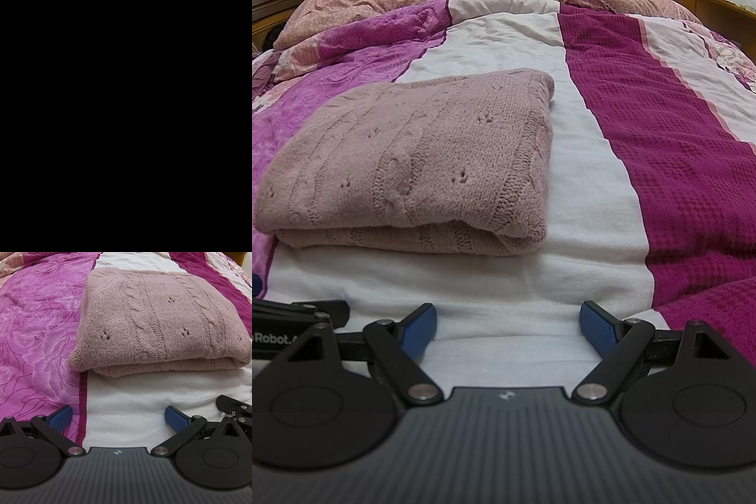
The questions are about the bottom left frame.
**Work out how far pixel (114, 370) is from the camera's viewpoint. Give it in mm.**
130

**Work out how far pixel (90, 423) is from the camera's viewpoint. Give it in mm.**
123

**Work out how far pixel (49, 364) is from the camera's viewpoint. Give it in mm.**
148

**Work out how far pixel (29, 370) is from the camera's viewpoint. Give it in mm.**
143

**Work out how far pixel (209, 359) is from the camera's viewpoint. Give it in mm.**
139

